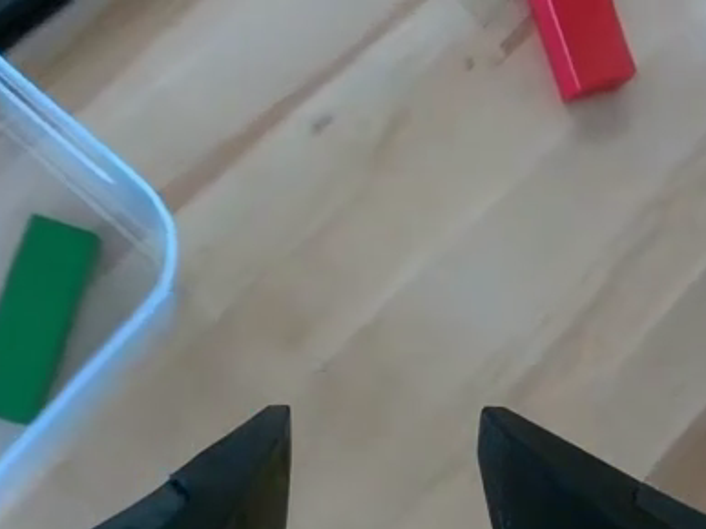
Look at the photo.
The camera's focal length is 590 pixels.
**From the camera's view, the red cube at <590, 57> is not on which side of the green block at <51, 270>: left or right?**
left

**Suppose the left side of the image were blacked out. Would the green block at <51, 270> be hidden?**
yes

